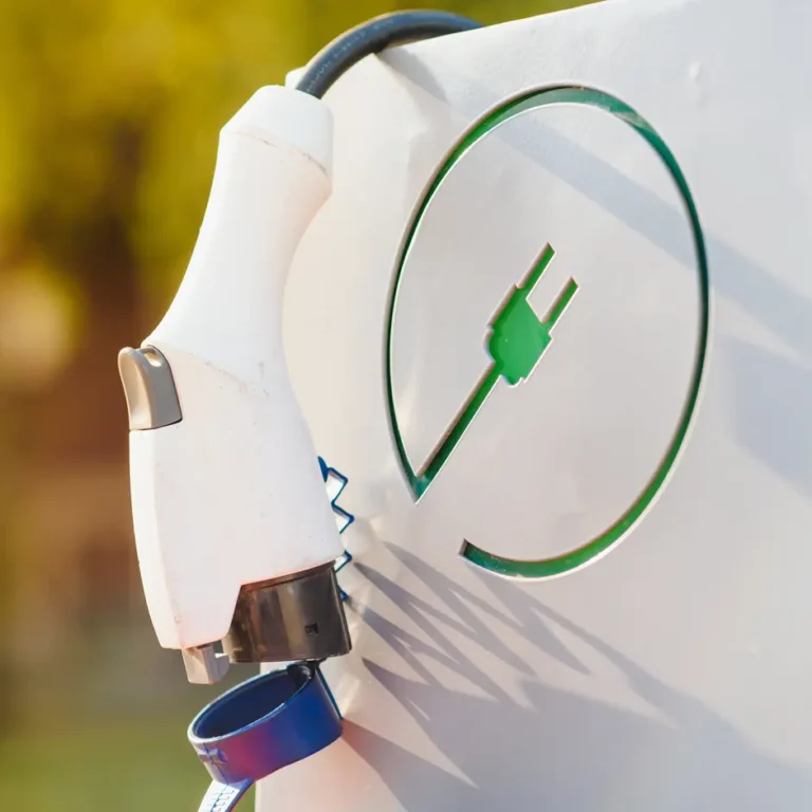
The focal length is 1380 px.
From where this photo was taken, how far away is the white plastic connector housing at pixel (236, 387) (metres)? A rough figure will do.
Approximately 0.51 metres.
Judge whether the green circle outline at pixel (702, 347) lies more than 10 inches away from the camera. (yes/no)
Yes.
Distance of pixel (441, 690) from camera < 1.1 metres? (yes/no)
Yes.
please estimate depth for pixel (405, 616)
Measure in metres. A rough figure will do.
Approximately 0.53 metres.
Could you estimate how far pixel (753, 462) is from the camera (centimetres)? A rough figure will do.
Approximately 45 centimetres.
